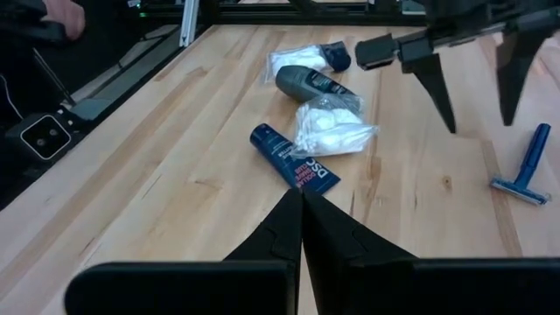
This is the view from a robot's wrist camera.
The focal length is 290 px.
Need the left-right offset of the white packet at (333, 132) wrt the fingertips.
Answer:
45 mm right, approximately.
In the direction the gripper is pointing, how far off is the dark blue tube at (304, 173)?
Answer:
Approximately 162 mm.
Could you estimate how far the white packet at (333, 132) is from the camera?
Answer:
About 292 mm.
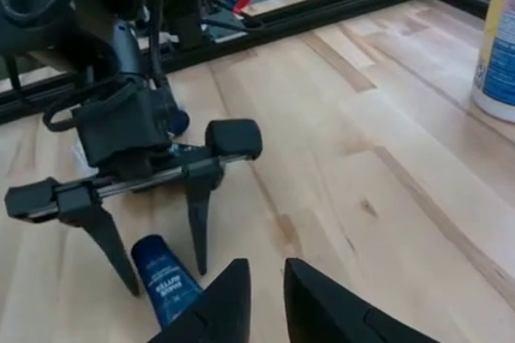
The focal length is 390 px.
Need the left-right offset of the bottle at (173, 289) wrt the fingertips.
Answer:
54 mm left, approximately.
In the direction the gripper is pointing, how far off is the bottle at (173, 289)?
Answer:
Approximately 136 mm.
